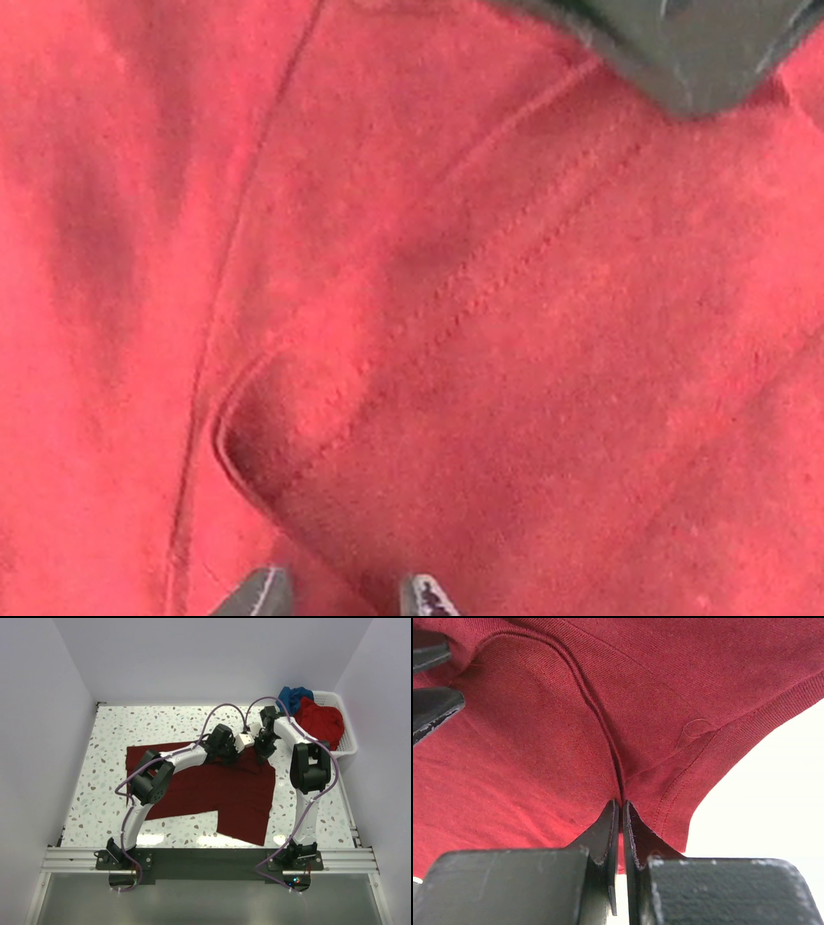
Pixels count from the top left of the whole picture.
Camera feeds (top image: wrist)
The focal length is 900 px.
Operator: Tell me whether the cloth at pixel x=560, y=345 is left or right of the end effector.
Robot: right
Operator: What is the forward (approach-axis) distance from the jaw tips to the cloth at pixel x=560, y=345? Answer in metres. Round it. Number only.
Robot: 0.04
